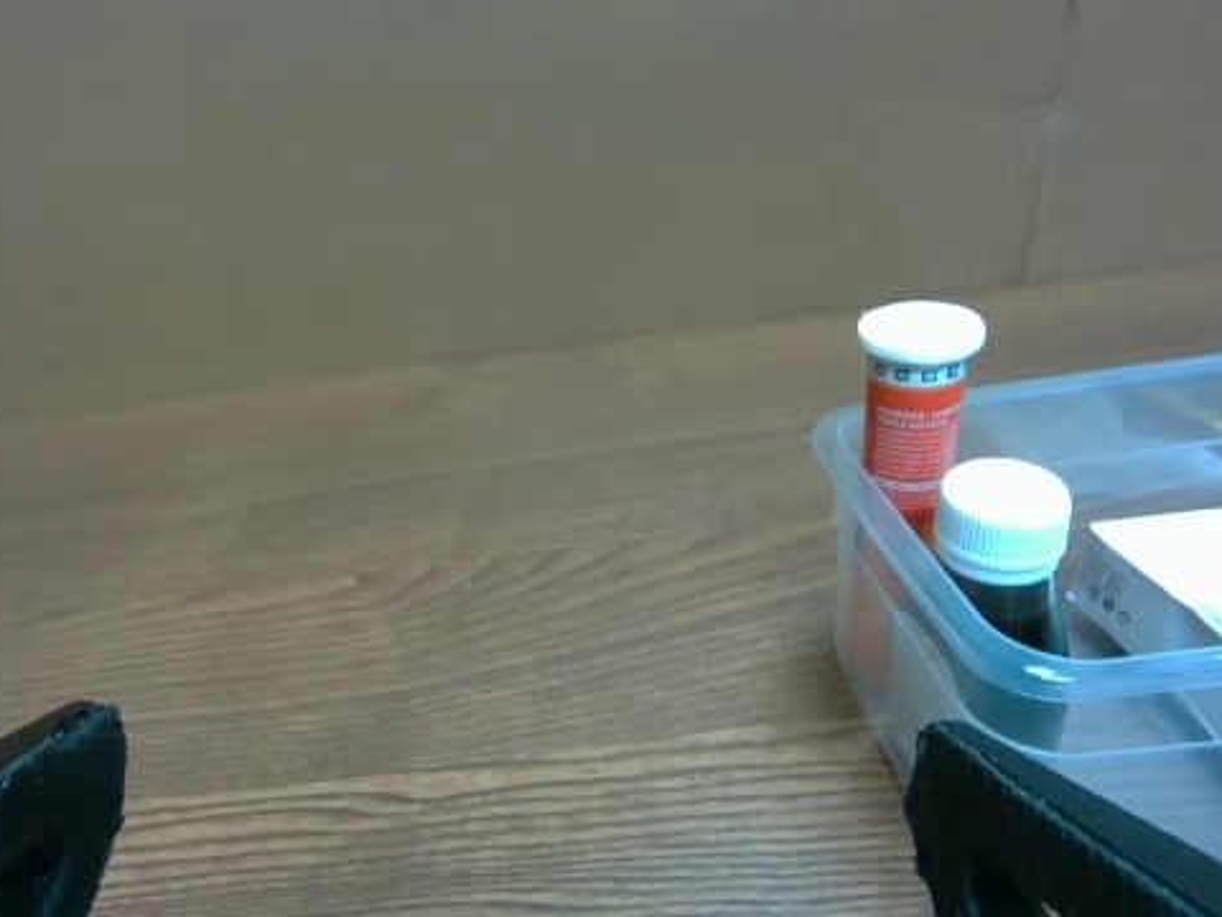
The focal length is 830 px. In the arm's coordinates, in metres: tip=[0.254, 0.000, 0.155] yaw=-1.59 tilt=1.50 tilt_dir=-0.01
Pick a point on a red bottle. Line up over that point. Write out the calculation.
Red bottle: at (920, 406)
Going straight down, the gripper lands: below the picture
Error right in the picture ≈ 0.114 m
Error up in the picture ≈ 0.150 m
Picture right, in the arm's axes = (cos(yaw), sin(yaw)) = (cos(-1.59), sin(-1.59)) = (-0.019, -1.000)
Picture up, in the arm's axes = (-sin(yaw), cos(yaw)) = (1.000, -0.019)
Move = error right × picture right + error up × picture up = 0.114 × (-0.019, -1.000) + 0.150 × (1.000, -0.019) = (0.148, -0.117) m
Goal = tip + move = (0.254, 0.000) + (0.148, -0.117) = (0.402, -0.117) m
Distance to move = √(0.148² + (-0.117)²) = 0.189 m
Lined up before the move (within 0.02 m)? 0.189 ≥ 0.02, so no
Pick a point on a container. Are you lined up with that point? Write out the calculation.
Container: at (894, 574)
Going straight down, the gripper lands: below the picture
Error right in the picture ≈ 0.098 m
Error up in the picture ≈ 0.117 m
Picture right, in the arm's axes = (cos(yaw), sin(yaw)) = (cos(-1.59), sin(-1.59)) = (-0.019, -1.000)
Picture up, in the arm's axes = (-sin(yaw), cos(yaw)) = (1.000, -0.019)
Move = error right × picture right + error up × picture up = 0.098 × (-0.019, -1.000) + 0.117 × (1.000, -0.019) = (0.115, -0.100) m
Goal = tip + move = (0.254, 0.000) + (0.115, -0.100) = (0.369, -0.100) m
Distance to move = √(0.115² + (-0.100)²) = 0.152 m
Lined up (within 0.02 m)? 0.152 ≥ 0.02, so no
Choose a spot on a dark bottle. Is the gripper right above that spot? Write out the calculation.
Dark bottle: at (1004, 541)
Going straight down, the gripper lands: below the picture
Error right in the picture ≈ 0.115 m
Error up in the picture ≈ 0.099 m
Picture right, in the arm's axes = (cos(yaw), sin(yaw)) = (cos(-1.59), sin(-1.59)) = (-0.019, -1.000)
Picture up, in the arm's axes = (-sin(yaw), cos(yaw)) = (1.000, -0.019)
Move = error right × picture right + error up × picture up = 0.115 × (-0.019, -1.000) + 0.099 × (1.000, -0.019) = (0.097, -0.117) m
Goal = tip + move = (0.254, 0.000) + (0.097, -0.117) = (0.351, -0.117) m
Distance to move = √(0.097² + (-0.117)²) = 0.152 m
Lined up (within 0.02 m)? 0.152 ≥ 0.02, so no
